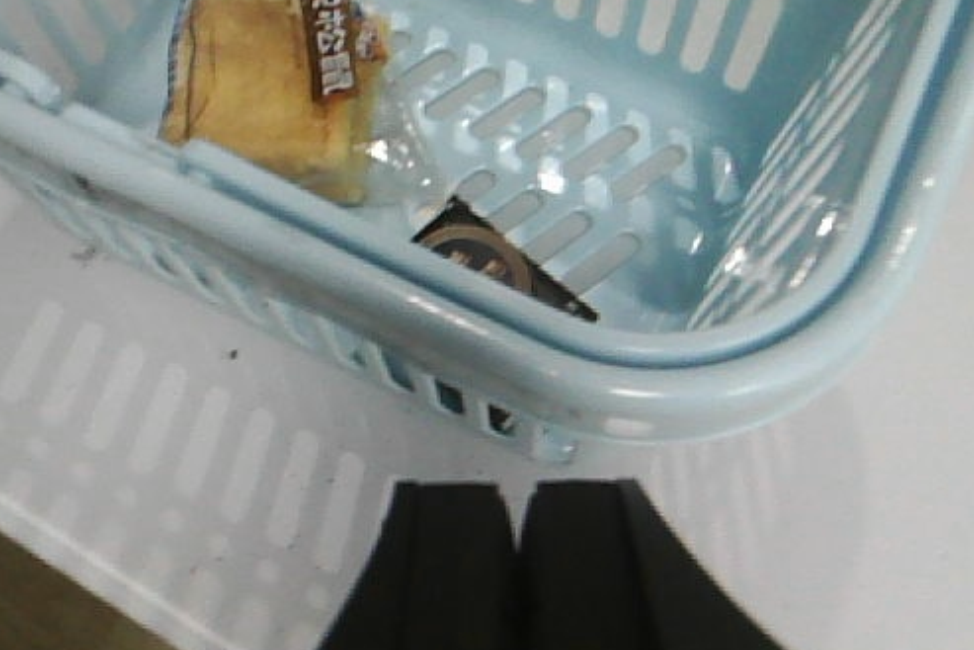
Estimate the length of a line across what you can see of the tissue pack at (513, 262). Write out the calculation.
Real size ≈ 6.7 cm
Edges: (435, 218), (589, 306)
Size in pixels = √((589 − 435)² + (306 − 218)²) = 177 px
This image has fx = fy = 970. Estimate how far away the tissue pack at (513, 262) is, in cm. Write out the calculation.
Depth = focal length × real size / size in pixels = 970 × 6.7 / 177 = 36.7 cm
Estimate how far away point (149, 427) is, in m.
0.36
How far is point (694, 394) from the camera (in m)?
0.17
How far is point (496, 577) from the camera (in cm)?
9.3
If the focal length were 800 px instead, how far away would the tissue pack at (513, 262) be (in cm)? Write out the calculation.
Depth = focal length × real size / size in pixels = 800 × 6.7 / 177 = 30.3 cm
